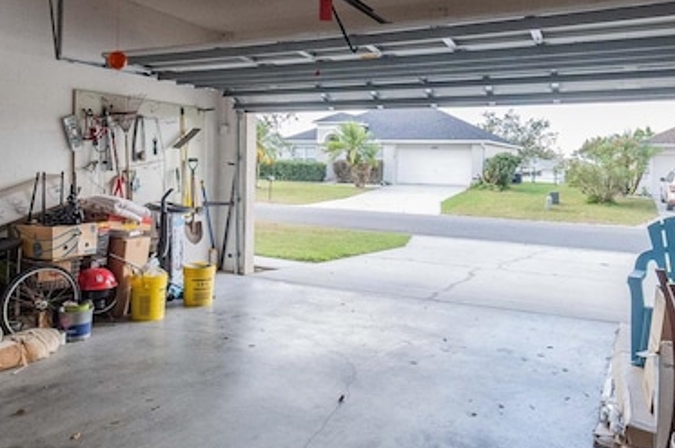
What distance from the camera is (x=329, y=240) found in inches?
426

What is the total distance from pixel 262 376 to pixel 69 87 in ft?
11.5

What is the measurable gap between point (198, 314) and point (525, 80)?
3968 mm

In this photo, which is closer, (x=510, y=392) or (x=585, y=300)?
(x=510, y=392)

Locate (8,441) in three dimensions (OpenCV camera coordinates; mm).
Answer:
(-1693, 1108, 2888)

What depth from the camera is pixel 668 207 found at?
17.7m

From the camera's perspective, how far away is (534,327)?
5.11 metres

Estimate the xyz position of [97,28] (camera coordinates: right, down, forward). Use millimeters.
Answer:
(-2502, -2045, 5491)

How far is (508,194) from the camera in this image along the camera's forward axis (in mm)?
21015

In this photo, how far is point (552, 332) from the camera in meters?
4.95

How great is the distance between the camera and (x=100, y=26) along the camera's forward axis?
18.1ft

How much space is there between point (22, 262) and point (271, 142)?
69.6 feet

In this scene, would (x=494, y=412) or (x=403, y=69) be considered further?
(x=403, y=69)

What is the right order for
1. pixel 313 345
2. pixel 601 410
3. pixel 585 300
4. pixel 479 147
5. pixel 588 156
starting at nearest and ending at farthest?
pixel 601 410 < pixel 313 345 < pixel 585 300 < pixel 588 156 < pixel 479 147

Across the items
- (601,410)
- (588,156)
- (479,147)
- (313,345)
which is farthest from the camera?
(479,147)

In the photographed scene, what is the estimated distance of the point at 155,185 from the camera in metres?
6.34

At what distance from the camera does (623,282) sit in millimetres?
7507

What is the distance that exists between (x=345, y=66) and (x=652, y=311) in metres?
3.23

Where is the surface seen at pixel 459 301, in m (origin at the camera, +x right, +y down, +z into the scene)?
(1.34, 0.84, 6.05)

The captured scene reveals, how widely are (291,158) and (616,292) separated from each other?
24.8m

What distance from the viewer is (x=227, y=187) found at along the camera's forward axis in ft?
24.4

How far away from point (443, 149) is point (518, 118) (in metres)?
9.54
